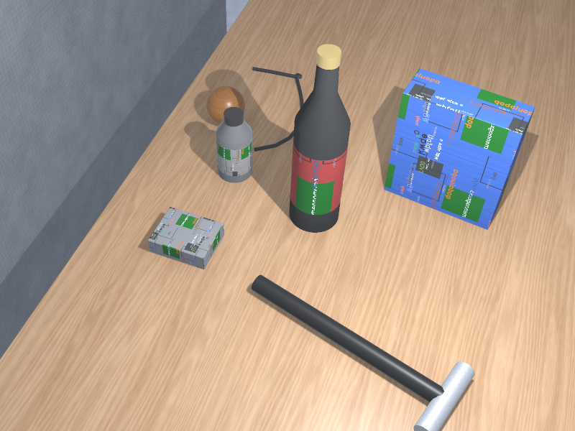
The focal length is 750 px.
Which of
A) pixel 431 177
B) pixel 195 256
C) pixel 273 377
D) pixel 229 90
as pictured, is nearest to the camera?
pixel 273 377

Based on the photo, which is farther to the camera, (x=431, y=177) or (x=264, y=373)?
(x=431, y=177)

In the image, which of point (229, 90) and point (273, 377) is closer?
point (273, 377)

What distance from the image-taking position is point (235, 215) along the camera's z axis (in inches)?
44.76

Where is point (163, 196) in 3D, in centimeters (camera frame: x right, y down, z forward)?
(-19.2, -3.0, 115.7)

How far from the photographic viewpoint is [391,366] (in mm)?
944

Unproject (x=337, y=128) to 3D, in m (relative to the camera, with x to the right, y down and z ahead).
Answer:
(0.066, -0.114, 0.979)

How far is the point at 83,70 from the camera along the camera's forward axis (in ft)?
4.59

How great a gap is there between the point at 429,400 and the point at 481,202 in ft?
1.07

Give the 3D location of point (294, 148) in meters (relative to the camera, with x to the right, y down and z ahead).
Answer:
(0.009, -0.093, 1.028)

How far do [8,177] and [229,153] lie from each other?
0.40m

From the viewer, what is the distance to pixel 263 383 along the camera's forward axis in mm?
948

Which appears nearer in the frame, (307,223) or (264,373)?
(264,373)

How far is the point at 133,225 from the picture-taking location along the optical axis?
1.11 metres

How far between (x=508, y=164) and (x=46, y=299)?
66.4 centimetres

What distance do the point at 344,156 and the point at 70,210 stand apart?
703 millimetres

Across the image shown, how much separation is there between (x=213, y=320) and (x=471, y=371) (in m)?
0.34

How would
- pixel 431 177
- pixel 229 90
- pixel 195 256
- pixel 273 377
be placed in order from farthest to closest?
pixel 229 90
pixel 431 177
pixel 195 256
pixel 273 377

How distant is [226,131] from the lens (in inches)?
44.00

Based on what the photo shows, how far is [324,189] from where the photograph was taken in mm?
1050

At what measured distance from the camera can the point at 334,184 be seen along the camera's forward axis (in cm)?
105.3

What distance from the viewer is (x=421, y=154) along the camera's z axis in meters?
1.10

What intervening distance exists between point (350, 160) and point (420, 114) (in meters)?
0.20
